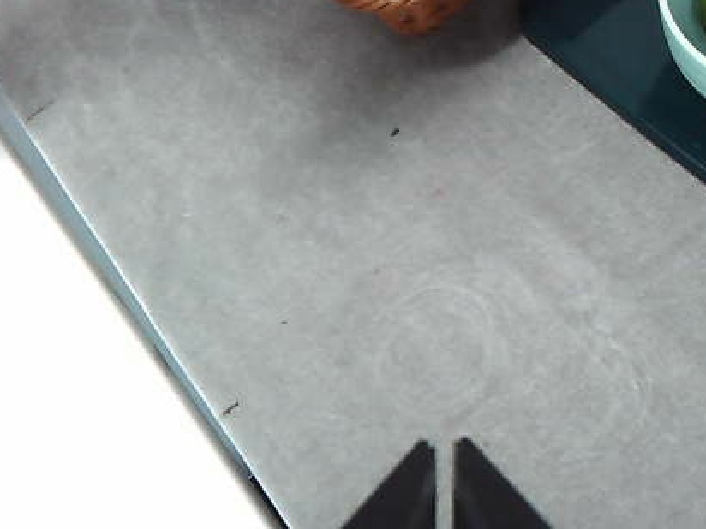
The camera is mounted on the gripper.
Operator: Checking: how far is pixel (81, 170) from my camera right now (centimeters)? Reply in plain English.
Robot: The range from the camera to pixel (81, 170) is 44.2cm.
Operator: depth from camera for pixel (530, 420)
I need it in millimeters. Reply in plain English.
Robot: Looking through the camera, pixel (530, 420) is about 319mm away.
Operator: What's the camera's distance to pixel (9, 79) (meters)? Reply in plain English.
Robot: Pixel (9, 79) lies at roughly 0.486m from the camera.
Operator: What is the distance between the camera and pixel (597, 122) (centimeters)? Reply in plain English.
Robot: Pixel (597, 122) is at a depth of 36.8cm.
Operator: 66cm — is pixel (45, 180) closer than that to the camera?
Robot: Yep.
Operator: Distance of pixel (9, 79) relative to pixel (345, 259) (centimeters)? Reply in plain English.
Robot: The real-world distance between pixel (345, 259) and pixel (9, 79) is approximately 25.0cm.
